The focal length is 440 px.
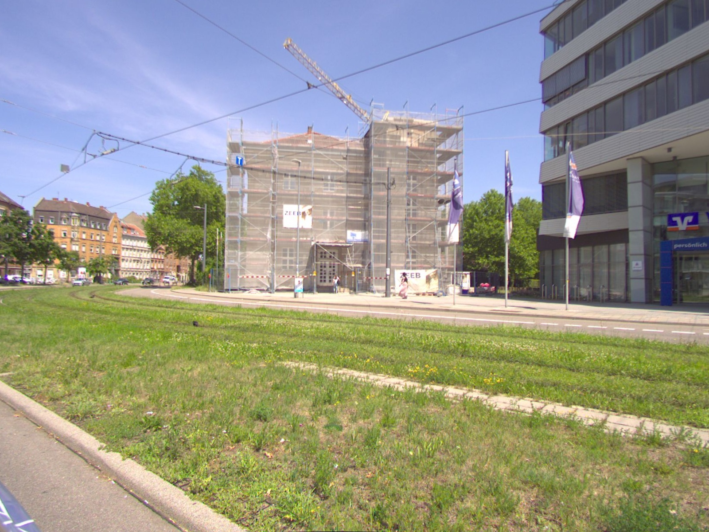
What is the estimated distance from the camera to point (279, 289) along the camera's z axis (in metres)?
37.2

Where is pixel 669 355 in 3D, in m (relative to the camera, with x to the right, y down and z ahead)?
(5.87, 1.63, 8.47)

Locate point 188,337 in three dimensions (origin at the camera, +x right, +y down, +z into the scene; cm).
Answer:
(-360, 150, 941)

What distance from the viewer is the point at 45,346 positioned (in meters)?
7.96

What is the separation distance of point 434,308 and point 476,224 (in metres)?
46.0

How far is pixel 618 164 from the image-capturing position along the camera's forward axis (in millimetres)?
27518

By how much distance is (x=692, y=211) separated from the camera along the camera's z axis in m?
25.8

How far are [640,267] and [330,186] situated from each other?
2563cm

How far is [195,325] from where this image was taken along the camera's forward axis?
492 inches

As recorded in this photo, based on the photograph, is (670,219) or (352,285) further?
(352,285)

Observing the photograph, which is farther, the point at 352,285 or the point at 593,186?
the point at 352,285

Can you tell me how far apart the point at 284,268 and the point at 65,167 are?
22.6 meters

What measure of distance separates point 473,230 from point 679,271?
1494 inches

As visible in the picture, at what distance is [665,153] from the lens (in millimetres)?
25156

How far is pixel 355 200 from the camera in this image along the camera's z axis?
39.9 meters

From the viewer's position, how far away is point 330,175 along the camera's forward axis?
39049 millimetres

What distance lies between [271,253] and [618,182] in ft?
86.7

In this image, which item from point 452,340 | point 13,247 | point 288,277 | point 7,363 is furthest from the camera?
point 13,247

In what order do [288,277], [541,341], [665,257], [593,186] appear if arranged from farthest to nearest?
1. [288,277]
2. [593,186]
3. [665,257]
4. [541,341]

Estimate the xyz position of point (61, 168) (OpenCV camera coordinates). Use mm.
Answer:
(-12023, -3878, 17714)

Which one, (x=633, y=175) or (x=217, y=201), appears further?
(x=217, y=201)

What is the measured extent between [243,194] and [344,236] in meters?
9.33

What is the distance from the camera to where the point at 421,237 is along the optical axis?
40091 mm
